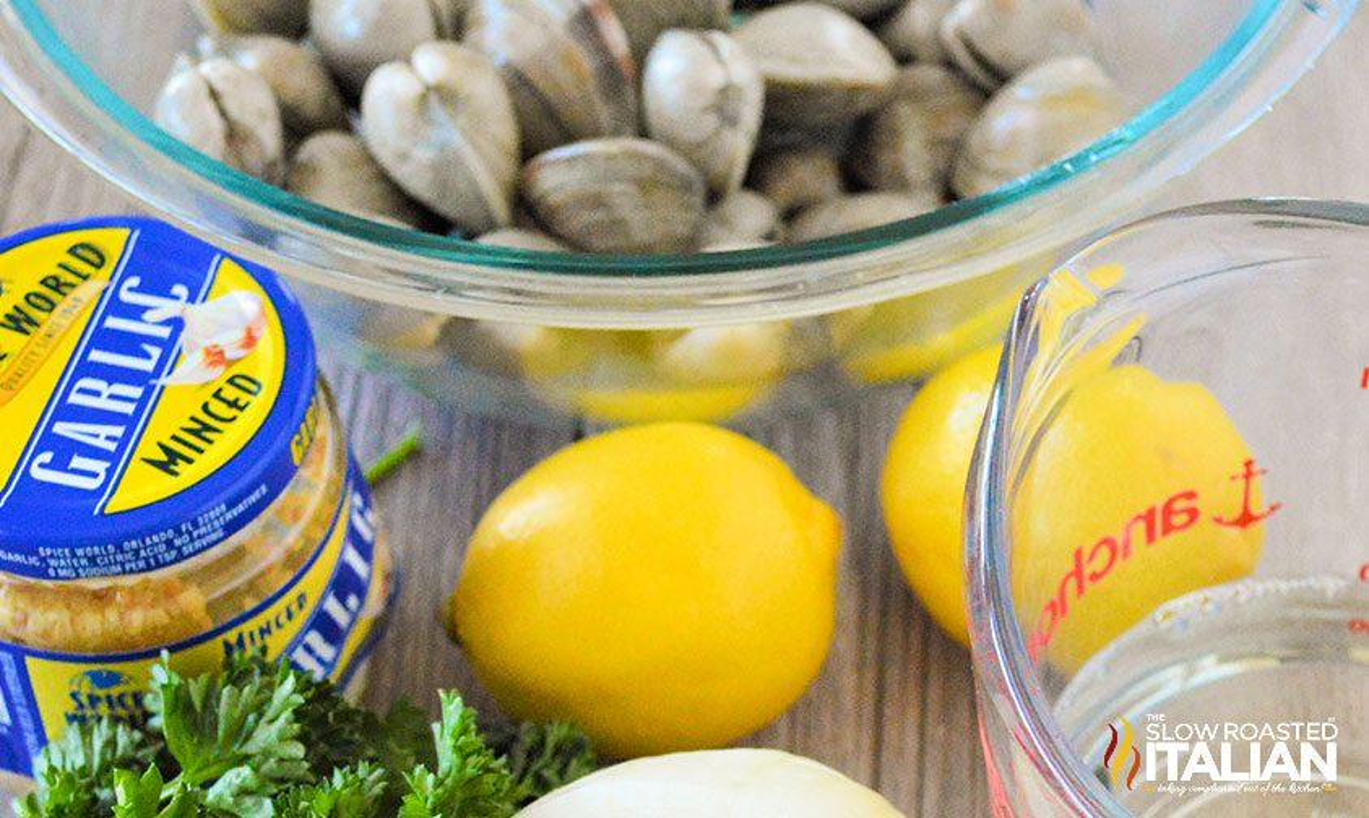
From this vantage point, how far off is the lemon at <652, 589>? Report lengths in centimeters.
59.4
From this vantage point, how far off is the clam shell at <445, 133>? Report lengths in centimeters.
64.3
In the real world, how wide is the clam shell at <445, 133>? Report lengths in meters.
0.045
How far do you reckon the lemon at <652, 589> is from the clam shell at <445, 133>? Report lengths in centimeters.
12.6
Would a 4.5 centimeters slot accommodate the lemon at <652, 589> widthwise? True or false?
False.
